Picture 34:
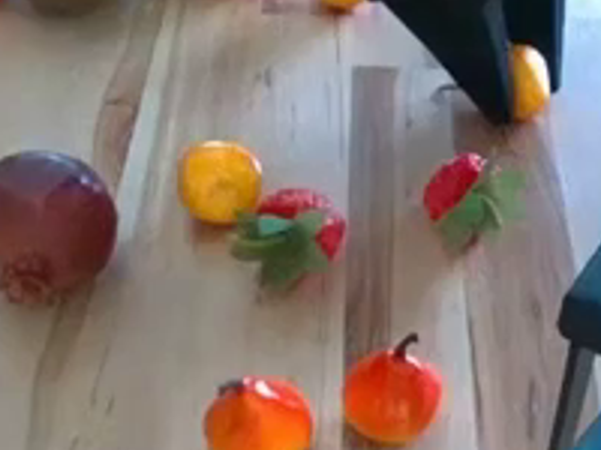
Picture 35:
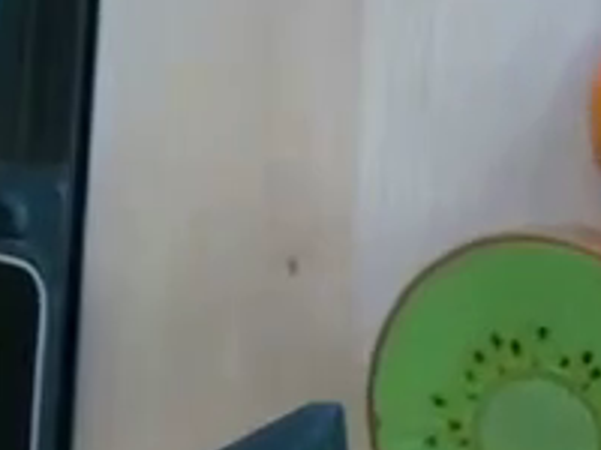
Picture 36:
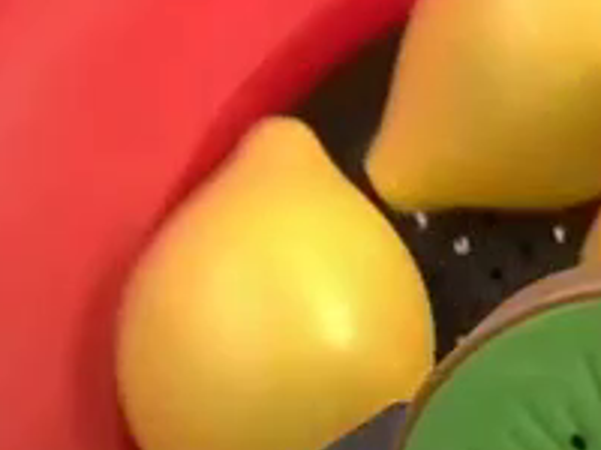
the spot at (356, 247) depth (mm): 136
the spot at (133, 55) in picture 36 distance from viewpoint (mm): 145
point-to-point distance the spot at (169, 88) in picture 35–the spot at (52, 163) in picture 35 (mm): 25
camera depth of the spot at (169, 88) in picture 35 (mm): 189
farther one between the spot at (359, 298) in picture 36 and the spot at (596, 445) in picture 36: spot at (359, 298) in picture 36
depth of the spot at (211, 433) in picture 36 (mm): 132
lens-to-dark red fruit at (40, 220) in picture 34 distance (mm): 350
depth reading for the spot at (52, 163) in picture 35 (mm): 192
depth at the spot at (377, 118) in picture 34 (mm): 437
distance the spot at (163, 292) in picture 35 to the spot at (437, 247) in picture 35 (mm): 49
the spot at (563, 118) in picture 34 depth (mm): 432
